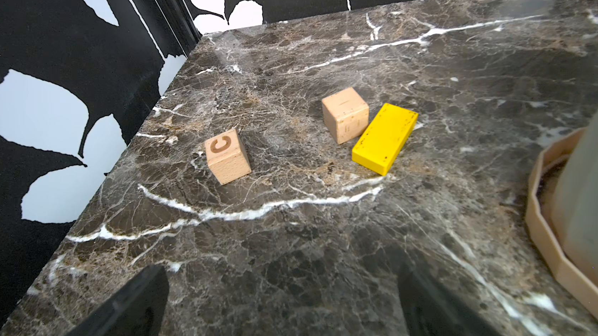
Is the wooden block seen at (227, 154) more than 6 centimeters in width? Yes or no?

no

